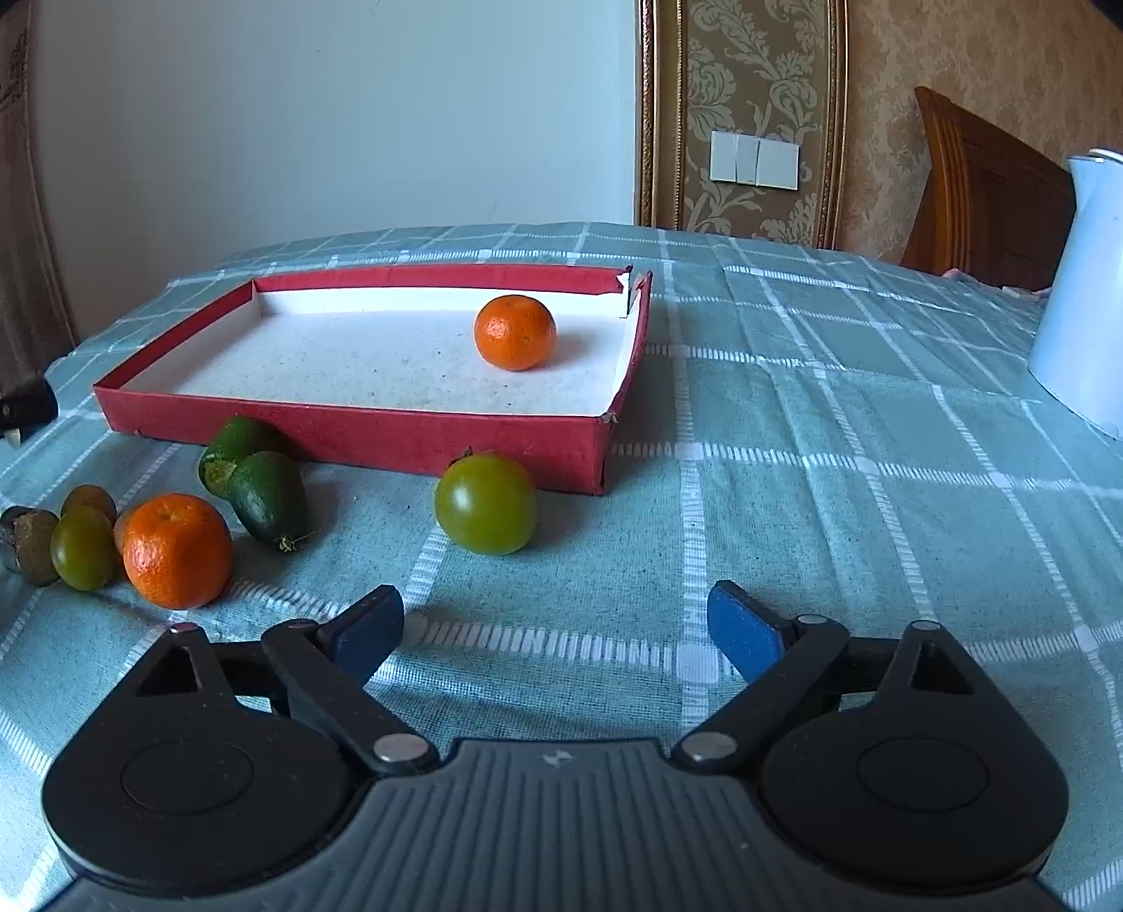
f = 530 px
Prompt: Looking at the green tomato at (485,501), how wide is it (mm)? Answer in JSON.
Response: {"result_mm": 35}

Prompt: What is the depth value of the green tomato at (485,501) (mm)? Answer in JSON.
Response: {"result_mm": 167}

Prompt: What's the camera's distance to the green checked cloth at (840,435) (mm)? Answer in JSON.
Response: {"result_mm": 239}

